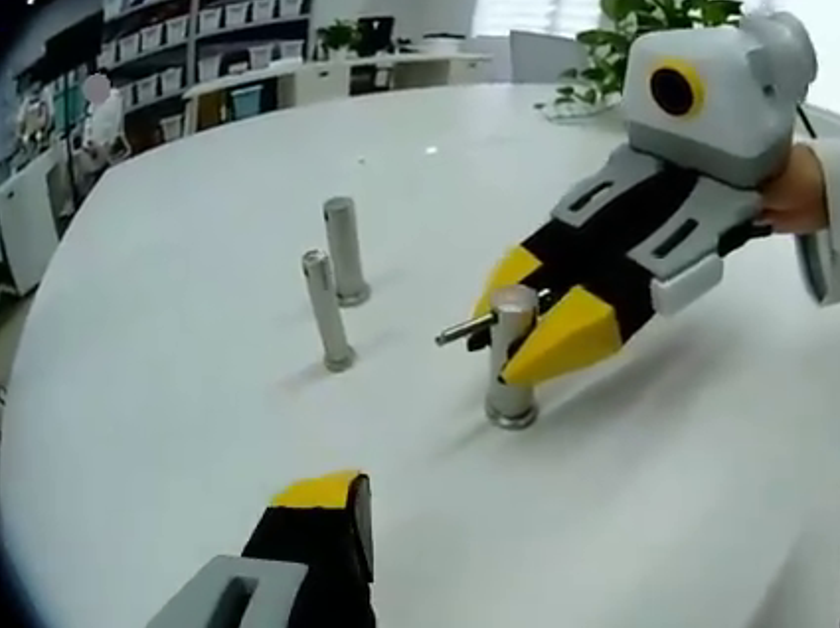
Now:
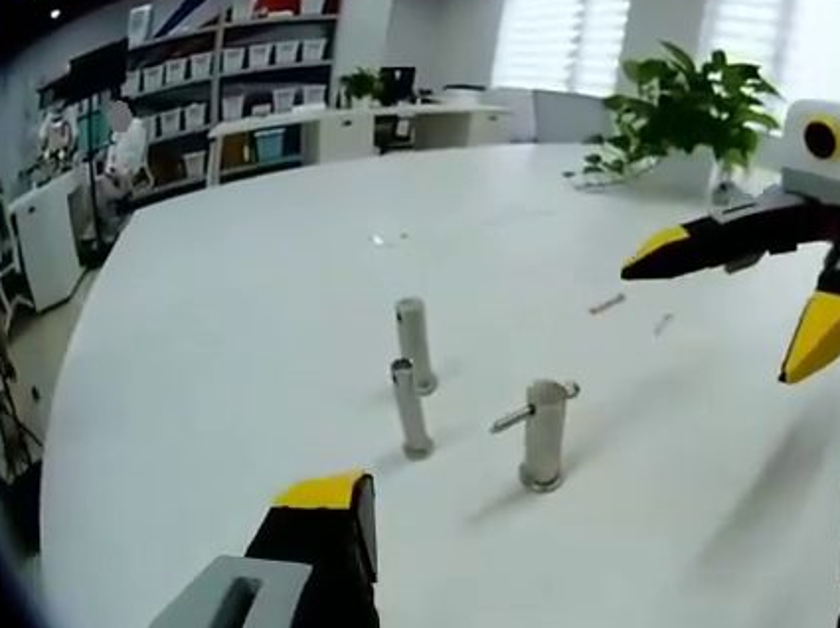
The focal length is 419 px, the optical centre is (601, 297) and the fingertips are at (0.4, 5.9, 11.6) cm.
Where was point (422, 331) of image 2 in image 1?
[352, 235]
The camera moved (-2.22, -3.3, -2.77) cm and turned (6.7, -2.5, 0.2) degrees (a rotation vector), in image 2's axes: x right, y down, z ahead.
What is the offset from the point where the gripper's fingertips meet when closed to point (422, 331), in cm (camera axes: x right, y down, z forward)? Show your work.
Match in image 1: (352, 235)
Lens distortion: too large to triangulate
Estimated depth ≈ 24.6 cm
Right of the camera ≈ -11.2 cm
Down from the camera ≈ 2.1 cm
Offset = (right, down, depth) − fingertips = (-11.2, 2.1, 24.6) − (0.4, 5.9, 11.6) = (-11.6, -3.8, 13.0) cm
Between the fingers? no
